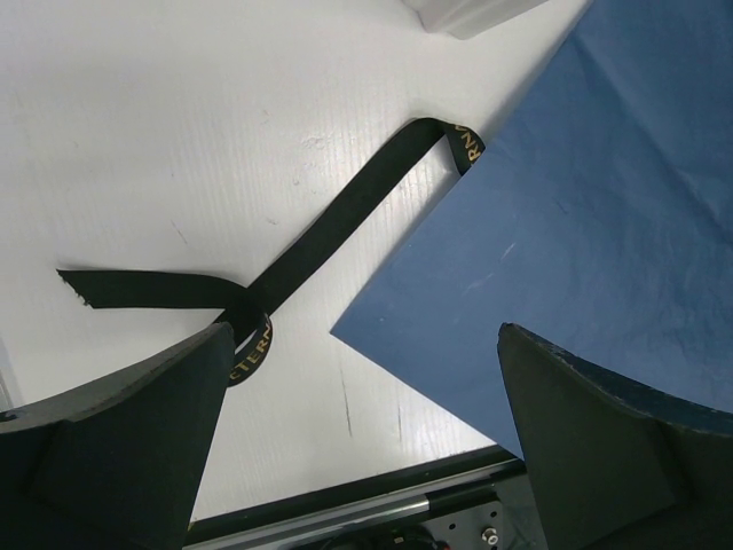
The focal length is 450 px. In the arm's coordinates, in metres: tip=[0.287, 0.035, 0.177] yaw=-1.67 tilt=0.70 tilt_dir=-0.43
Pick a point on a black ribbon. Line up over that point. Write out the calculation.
Black ribbon: at (247, 306)
Spot straight below the gripper: (305, 254)
Gap right in the picture ≈ -0.040 m
Gap up in the picture ≈ -0.032 m
Picture right, in the arm's axes = (cos(yaw), sin(yaw)) = (cos(-1.67), sin(-1.67)) = (-0.099, -0.995)
Picture up, in the arm's axes = (-sin(yaw), cos(yaw)) = (0.995, -0.099)
Move = gap right * picture right + gap up * picture up = -0.040 * (-0.099, -0.995) + (-0.032) * (0.995, -0.099) = (-0.028, 0.043) m
New position = tip + move = (0.287, 0.035) + (-0.028, 0.043) = (0.259, 0.078) m
Length of the move = sqrt((-0.028)^2 + 0.043^2) = 0.051 m
Lined up before moving (within 0.02 m)? 0.051 >= 0.02, so no
